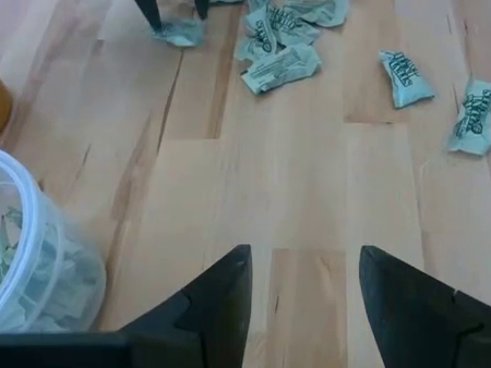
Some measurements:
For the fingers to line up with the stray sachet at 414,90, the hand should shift 8.5 cm right.
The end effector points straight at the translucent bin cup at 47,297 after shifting 10.8 cm left and 3.6 cm down.
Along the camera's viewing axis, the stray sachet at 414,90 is 24.3 cm out.
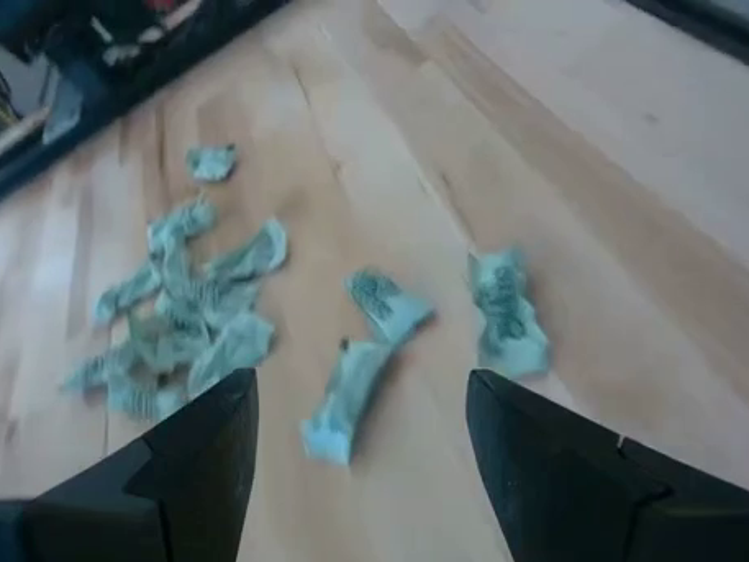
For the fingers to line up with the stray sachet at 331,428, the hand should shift 0.4 cm left.
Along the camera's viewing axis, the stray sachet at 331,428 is 22.2 cm out.
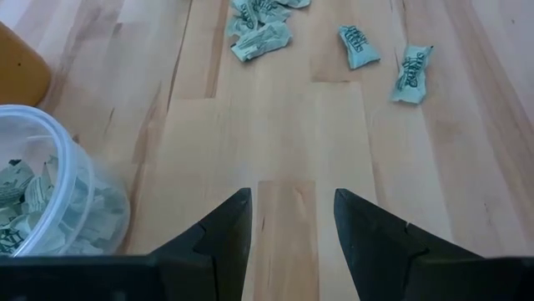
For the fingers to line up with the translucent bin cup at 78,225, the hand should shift 11.4 cm left.
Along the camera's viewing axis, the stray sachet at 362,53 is 24.1 cm out.
